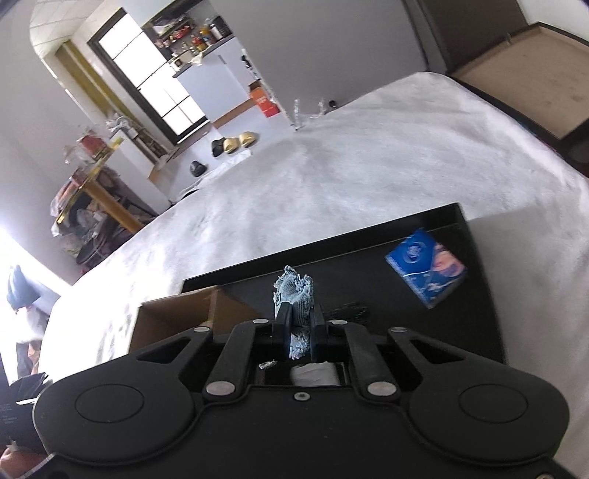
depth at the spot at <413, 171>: 0.342m
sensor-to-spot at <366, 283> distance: 0.276m
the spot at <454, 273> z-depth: 0.215m
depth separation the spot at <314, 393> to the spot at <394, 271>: 0.206m
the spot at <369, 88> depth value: 1.279m
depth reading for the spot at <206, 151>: 2.141m
